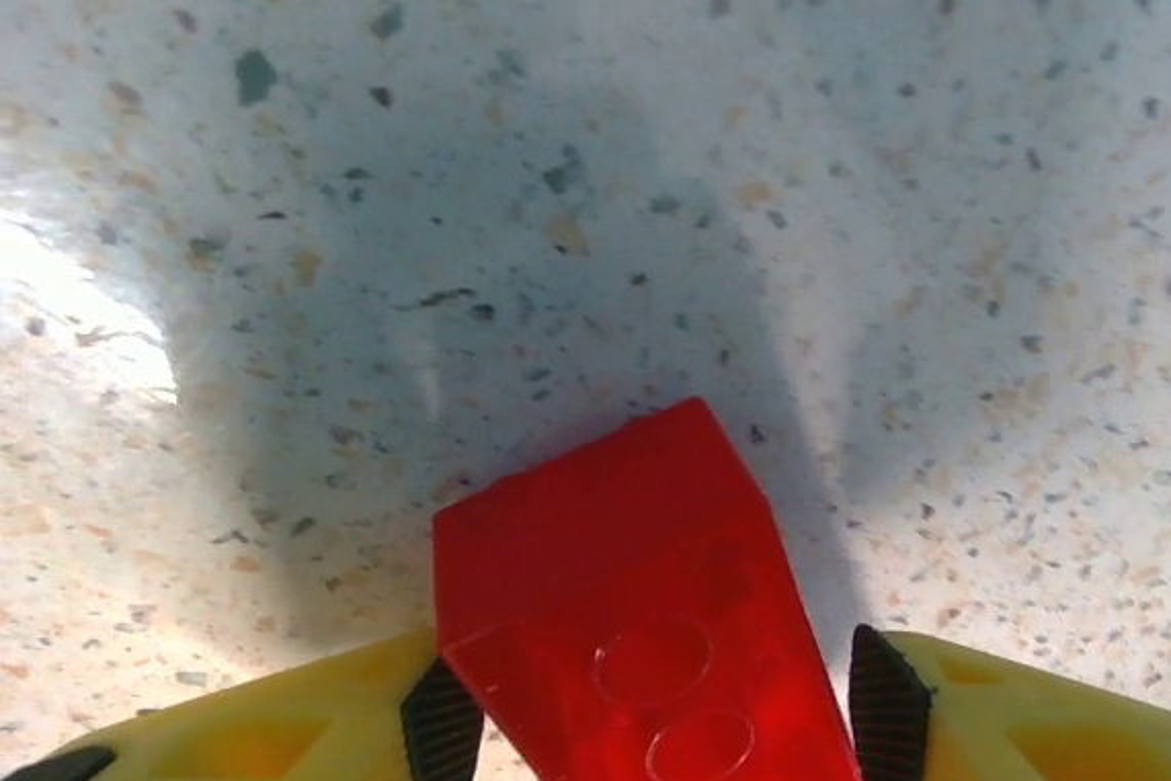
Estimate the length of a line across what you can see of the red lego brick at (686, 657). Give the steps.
Actual size ≈ 3.2 cm
Opposite edges: (499, 723), (805, 617)
Size in the image = sqrt((805 - 499)^2 + (723 - 617)^2) = 324 px
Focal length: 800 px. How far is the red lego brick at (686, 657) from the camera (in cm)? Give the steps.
Distance = focal length * actual size / size in the image = 800 * 3.2 / 324 = 7.9 cm
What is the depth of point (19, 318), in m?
0.07
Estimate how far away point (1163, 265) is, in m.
0.10
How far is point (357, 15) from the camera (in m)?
0.07
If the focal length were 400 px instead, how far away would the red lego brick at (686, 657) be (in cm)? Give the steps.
Distance = focal length * actual size / size in the image = 400 * 3.2 / 324 = 4.0 cm
